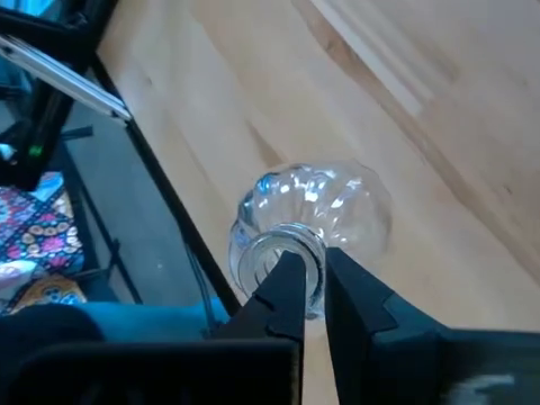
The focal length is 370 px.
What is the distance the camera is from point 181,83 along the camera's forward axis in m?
0.372

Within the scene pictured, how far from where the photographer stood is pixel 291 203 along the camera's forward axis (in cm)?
13.8

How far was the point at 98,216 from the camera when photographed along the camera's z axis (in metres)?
2.140

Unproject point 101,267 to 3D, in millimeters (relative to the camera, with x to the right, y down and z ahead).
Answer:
(-929, 358, 2032)

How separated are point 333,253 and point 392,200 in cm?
17.1

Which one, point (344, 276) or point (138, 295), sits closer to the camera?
point (344, 276)

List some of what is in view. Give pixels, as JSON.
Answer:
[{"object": "clear vase", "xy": [315, 219]}]

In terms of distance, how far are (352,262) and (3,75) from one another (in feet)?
10.154

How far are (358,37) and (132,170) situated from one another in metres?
1.806

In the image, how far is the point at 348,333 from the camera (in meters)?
0.072

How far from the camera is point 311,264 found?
0.318 ft

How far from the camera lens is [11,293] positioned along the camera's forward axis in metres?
1.722

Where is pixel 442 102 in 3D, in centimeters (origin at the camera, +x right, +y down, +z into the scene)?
(11.0, -6.3, 22.9)

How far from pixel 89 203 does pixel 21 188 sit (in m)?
1.699

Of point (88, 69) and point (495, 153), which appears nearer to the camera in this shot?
point (495, 153)

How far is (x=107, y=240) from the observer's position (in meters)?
2.105

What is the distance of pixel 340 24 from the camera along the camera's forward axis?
26.4cm

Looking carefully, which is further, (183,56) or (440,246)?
(183,56)
